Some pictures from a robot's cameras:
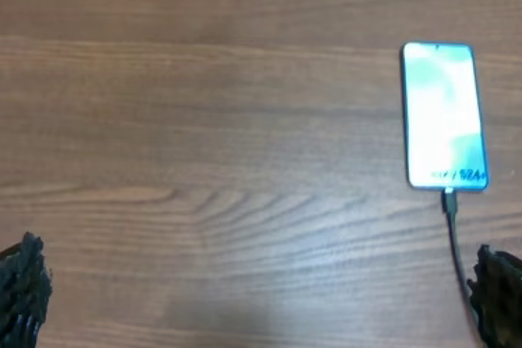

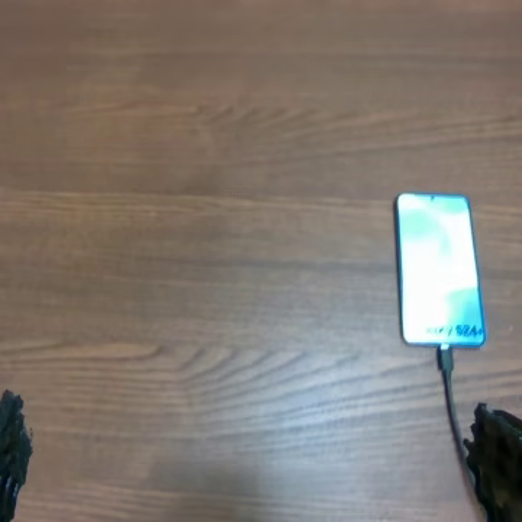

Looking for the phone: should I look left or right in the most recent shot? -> Right.
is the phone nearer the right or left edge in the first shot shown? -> Right.
